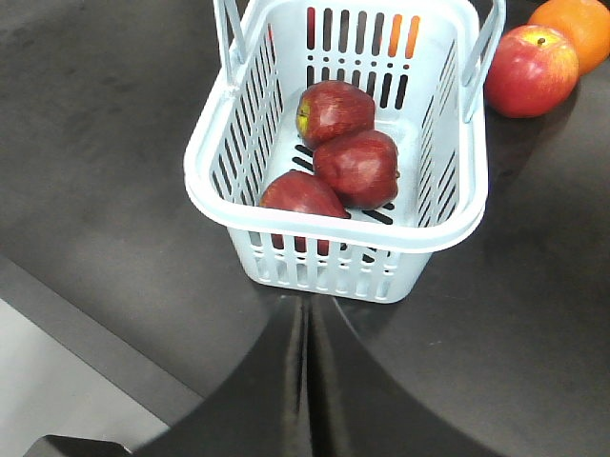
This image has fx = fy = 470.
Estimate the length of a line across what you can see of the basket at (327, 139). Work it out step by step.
Physical size: about 19.5 cm
Opposite edges: (196, 126), (485, 155)
Size in the image = sqrt((485 - 196)^2 + (155 - 126)^2) = 290 px
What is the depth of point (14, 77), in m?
0.59
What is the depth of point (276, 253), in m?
0.35
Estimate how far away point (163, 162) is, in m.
0.51
